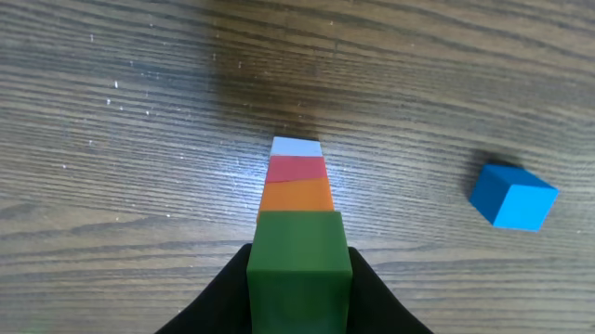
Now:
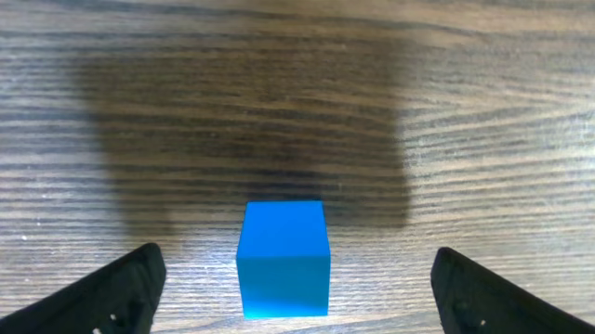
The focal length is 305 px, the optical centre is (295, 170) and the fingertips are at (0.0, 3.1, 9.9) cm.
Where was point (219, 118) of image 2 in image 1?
[493, 113]
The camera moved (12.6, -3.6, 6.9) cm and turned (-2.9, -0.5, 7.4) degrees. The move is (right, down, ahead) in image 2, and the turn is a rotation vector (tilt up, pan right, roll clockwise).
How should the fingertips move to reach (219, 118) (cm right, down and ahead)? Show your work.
Same point in image 1: (493, 113)
Lens distortion: small
Corrected for the turn = (493, 113) rotated by (2.9, 0.5, -7.4) degrees = (489, 71)
Disparity in x = 489 - 219 = 270 px
Pixels from centre = 489 - 295 = 194 px
Depth = (focal length * move right - pixels from centre * move ahead) / disparity = (305 * 12.6 - 194 * 6.9) / 270 = (3843 - 1338.6) / 270 = 2504.4 / 270 = 9.3 cm
Right of the camera = (x - centre x) * depth / focal length = (219 - 295) * 9.3 / 305 = -2.3 cm
Down from the camera = (y - centre y) * depth / focal length = (118 - 170) * 9.3 / 305 = -1.6 cm
Offset = (right, down, depth) - fingertips = (-2.3, -1.6, 9.3) - (0.0, 3.1, 9.9) = (-2.3, -4.7, -0.6) cm
Is that point where the fingertips would close? no
